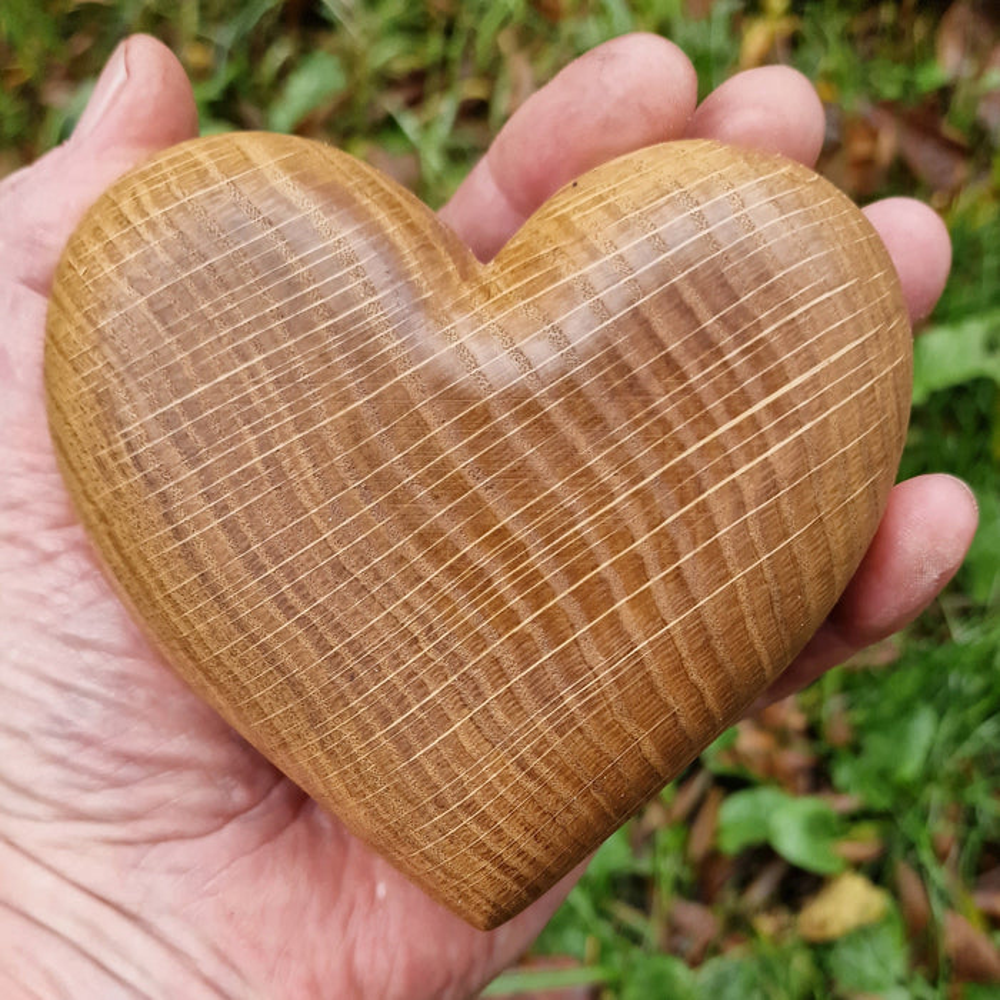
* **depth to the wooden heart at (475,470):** 24.2 centimeters.
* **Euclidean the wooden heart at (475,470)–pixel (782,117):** 9.6 centimeters.
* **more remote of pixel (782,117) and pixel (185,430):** Pixel (782,117).
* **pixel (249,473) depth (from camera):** 24.1 centimeters.
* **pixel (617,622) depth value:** 24.3 centimeters.
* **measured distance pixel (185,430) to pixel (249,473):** 1.2 centimeters.
